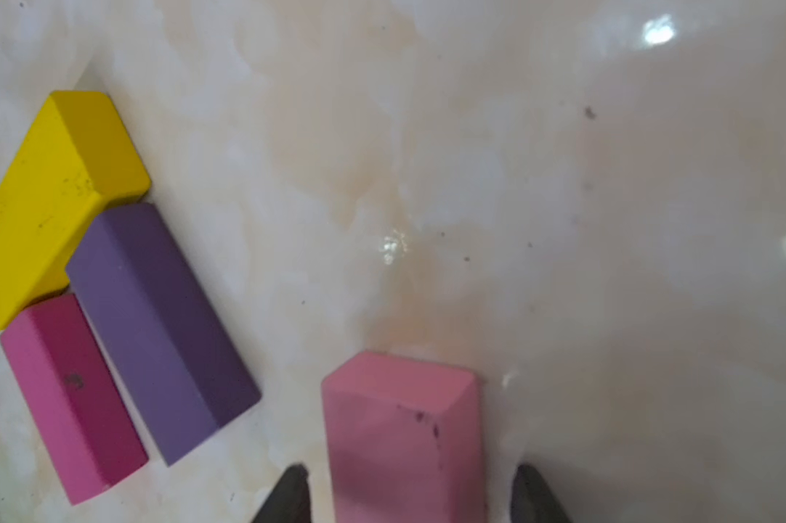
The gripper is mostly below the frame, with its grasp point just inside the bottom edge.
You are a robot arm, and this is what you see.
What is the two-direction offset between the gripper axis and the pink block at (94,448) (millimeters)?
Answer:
The in-plane displacement from the gripper axis to the pink block at (94,448) amounts to 105 mm left and 40 mm down.
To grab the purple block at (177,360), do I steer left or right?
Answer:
For alignment with the purple block at (177,360), the direction of travel is left.
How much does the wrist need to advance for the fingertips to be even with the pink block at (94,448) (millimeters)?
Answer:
Measured along the approach axis, the fingertips are short of the pink block at (94,448) by 45 mm.
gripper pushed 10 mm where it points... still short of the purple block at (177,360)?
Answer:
yes
